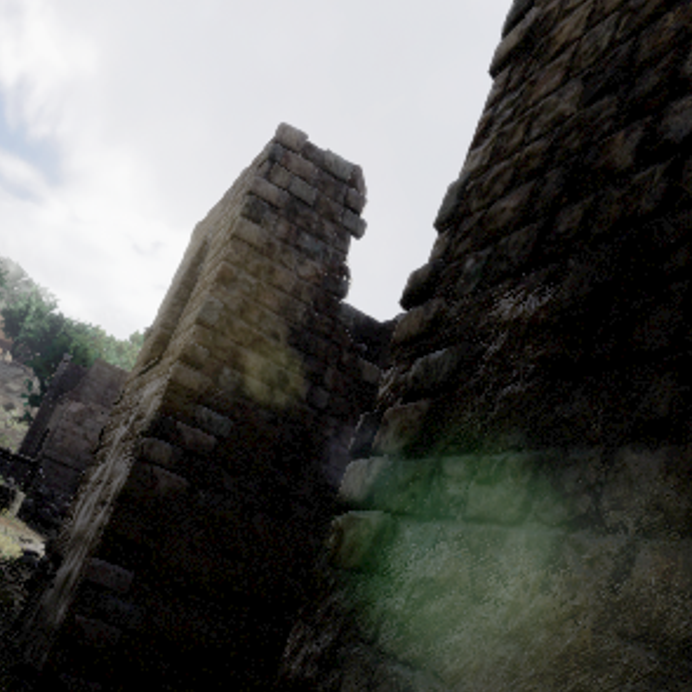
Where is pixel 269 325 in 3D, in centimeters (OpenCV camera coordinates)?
(-136, -30, 1328)

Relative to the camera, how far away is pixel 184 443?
12200 mm

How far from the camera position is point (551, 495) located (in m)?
3.59

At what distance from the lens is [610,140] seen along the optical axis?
15.5 feet

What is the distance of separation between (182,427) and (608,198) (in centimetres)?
912

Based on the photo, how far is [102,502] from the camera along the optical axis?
12861 millimetres

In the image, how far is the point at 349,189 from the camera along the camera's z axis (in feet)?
47.2

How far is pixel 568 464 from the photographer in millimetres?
3600

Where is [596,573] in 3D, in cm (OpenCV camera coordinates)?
(104, 95, 311)

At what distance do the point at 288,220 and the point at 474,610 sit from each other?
10.9 metres

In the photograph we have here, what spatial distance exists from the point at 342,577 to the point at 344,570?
50 mm

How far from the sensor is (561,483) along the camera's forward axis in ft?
11.7

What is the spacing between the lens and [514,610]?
3404 mm

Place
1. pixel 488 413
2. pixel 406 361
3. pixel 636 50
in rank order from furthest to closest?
pixel 406 361 > pixel 636 50 > pixel 488 413

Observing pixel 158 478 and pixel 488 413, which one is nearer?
pixel 488 413

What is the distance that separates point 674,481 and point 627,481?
256mm

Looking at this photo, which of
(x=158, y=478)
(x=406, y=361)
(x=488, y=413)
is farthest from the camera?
(x=158, y=478)

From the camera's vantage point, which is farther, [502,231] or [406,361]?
[406,361]

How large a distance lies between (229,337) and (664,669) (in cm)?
1084

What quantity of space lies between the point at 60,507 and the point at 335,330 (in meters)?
18.9

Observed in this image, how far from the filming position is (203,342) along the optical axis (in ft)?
41.7

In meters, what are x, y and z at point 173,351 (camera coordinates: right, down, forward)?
(-3.13, 0.15, 13.50)
